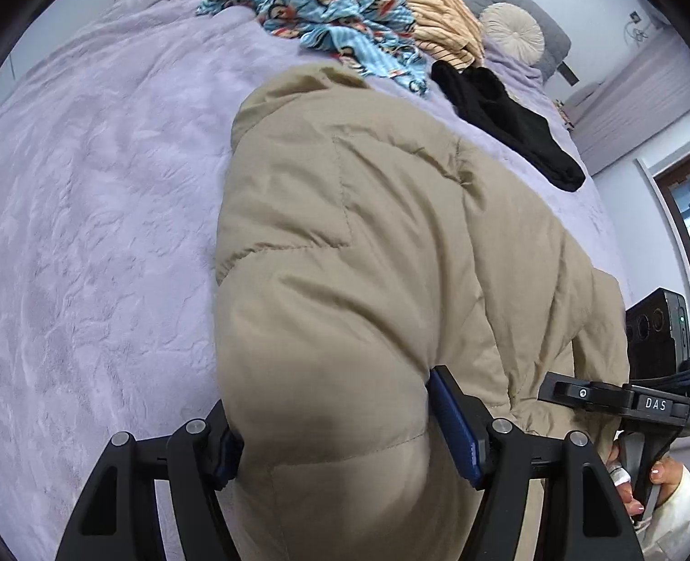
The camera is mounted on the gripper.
Please tell me the depth of point (394,237) as seen from the camera.
110 mm
Estimate the true distance between point (313,516) and point (394,237).
108 mm
From where this photo was taken, how far away is point (337,505)?
68 mm
From the camera's point of view, is point (480,122) more than 800 mm away?
Nope
From this vantage point, how far off is point (173,321)?
157 mm
the depth at point (315,144)?
116 mm
How far is point (313,516) from me, looking through this camera?
68 mm
How far are point (480,122) and point (557,276) from each other?
406 mm
